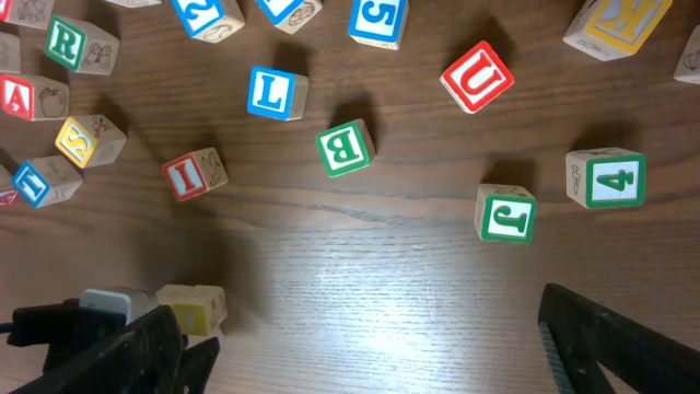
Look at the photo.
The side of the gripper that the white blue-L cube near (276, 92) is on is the left.
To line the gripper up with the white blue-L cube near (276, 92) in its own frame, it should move 4.7 centimeters left and 3.7 centimeters up.
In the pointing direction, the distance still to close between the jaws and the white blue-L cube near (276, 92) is 16.4 centimeters.
